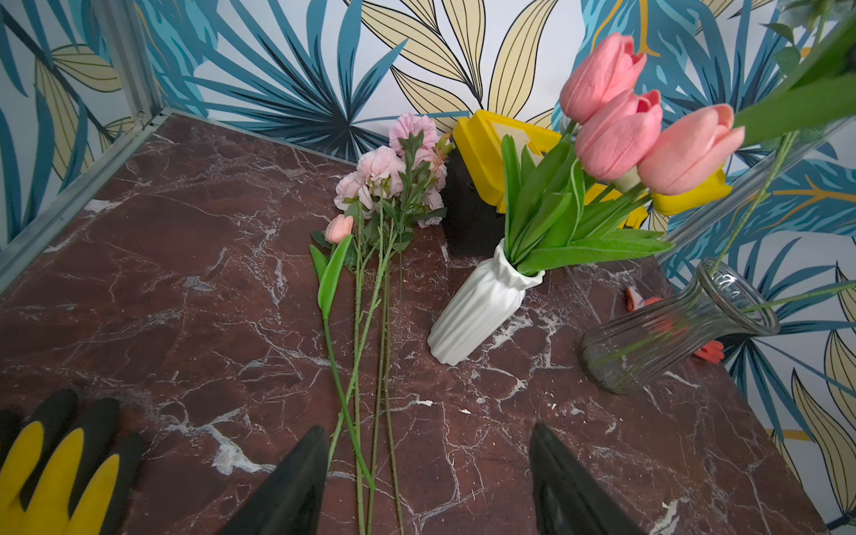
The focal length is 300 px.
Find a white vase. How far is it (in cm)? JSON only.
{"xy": [488, 298], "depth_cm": 30.3}
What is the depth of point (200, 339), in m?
0.317
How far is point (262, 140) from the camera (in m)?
0.523
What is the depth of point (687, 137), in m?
0.153
